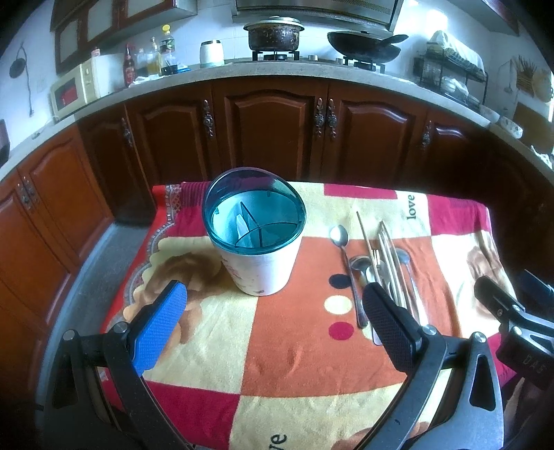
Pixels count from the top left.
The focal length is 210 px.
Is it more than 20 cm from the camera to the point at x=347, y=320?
Yes
